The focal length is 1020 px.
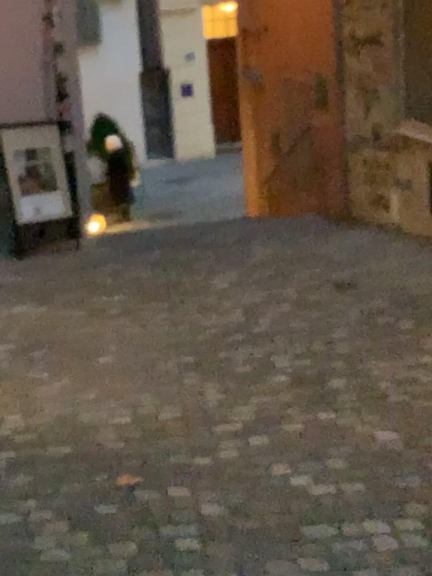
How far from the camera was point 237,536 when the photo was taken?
3.17 metres

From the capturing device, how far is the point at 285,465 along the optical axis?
3.71m

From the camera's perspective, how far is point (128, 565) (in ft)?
9.87

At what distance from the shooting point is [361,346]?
5112 millimetres

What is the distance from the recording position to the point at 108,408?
445 centimetres
